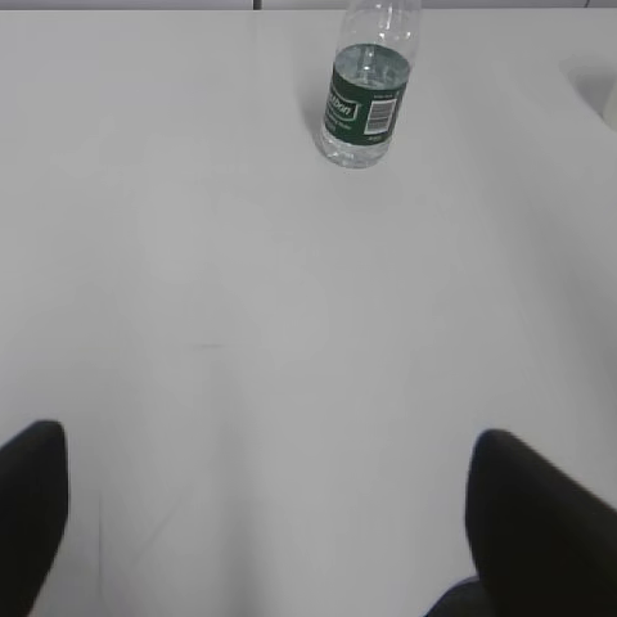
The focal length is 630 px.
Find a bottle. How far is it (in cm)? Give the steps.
Position in the image: (379, 31)
Opposite edges: (334, 72), (404, 88)
Span in the image = √((404 - 334)² + (88 - 72)²) = 72 px
Real span ≈ 5.2 cm
Depth = focal length · real span / span in the image = 630 · 5.2 / 72 = 45.5 cm
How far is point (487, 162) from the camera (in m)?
0.530
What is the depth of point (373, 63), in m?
0.442
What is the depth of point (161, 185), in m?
0.488
